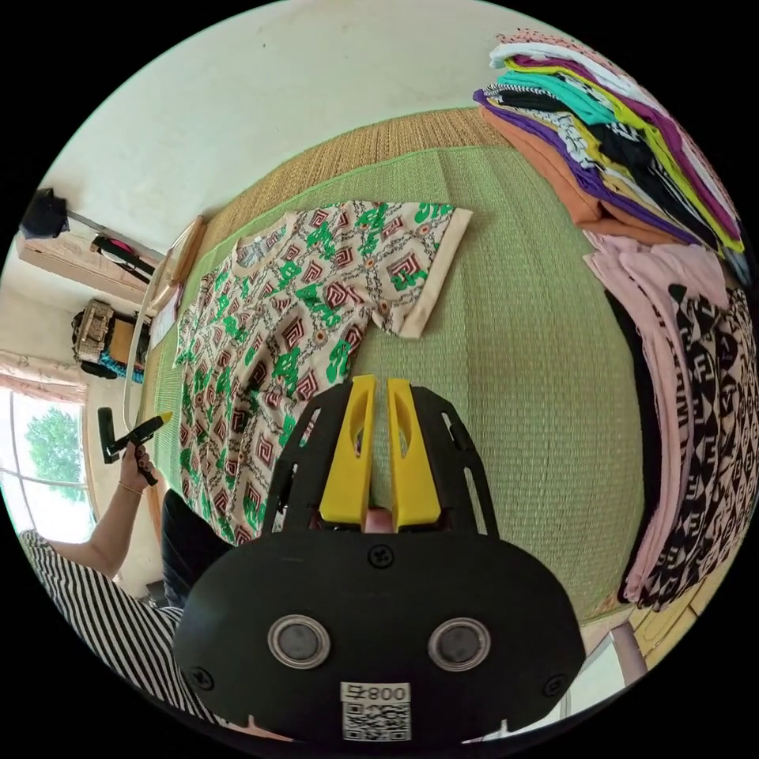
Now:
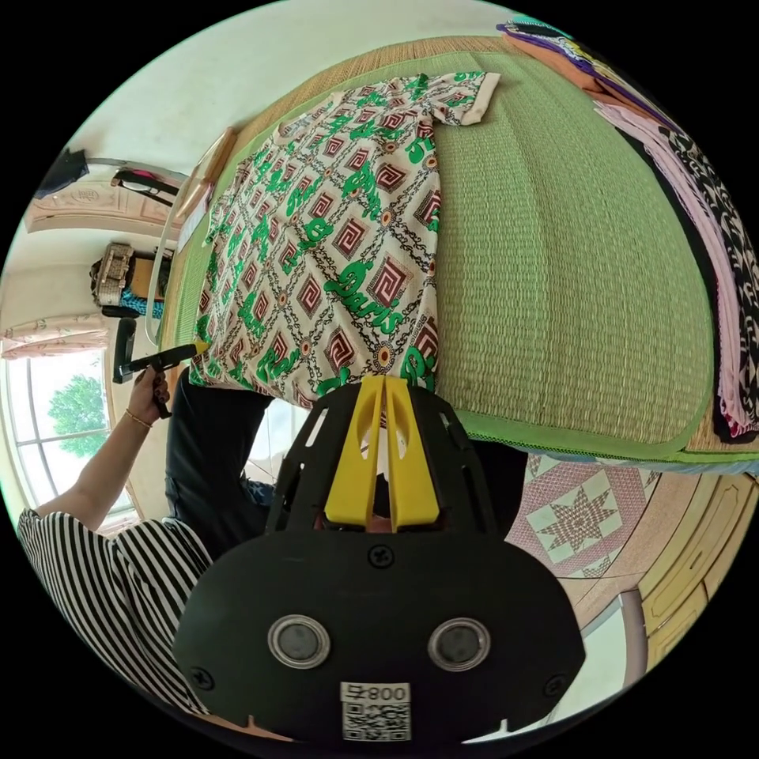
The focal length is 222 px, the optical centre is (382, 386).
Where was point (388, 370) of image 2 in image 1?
hidden
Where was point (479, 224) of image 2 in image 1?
hidden
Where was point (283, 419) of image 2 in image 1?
hidden
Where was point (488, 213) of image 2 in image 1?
hidden
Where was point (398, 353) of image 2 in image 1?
hidden
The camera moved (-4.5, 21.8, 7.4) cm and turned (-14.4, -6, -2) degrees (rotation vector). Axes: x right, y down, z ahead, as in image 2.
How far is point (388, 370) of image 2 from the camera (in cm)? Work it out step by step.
Match in image 1: hidden, so can't triangulate
Depth ~ 21.0 cm
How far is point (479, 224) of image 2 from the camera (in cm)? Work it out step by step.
Match in image 1: hidden, so can't triangulate
Depth ~ 17.2 cm
